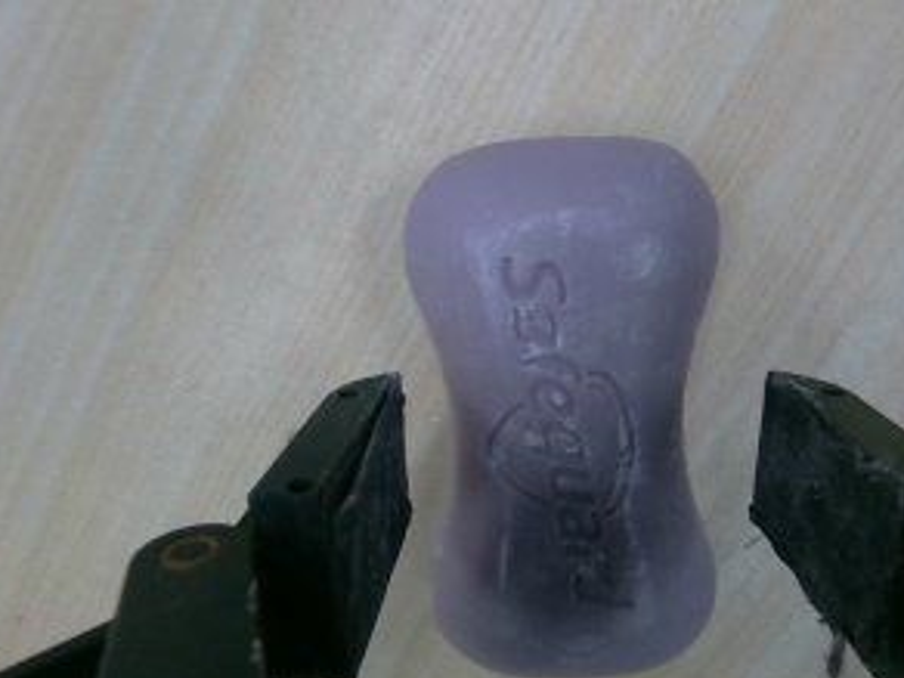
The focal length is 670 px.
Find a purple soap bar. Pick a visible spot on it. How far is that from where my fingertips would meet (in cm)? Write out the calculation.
Where the fingertips would meet: pixel (587, 416), depth ≈ 11.4 cm
Purple soap bar: pixel (558, 224), depth ≈ 9.6 cm
Forward = object depth - fingertip depth = 9.6 - 11.4 = -1.8 cm
Right of the fingertips ≈ -0.5 cm
Down from the fingertips ≈ -2.9 cm
Straight-line distance = √(forward² + right² + down²) = √((-1.8)² + (-0.5)² + (-2.9)²) = 3.4 cm
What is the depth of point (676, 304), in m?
0.102
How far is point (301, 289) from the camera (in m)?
0.132
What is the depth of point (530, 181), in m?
0.099
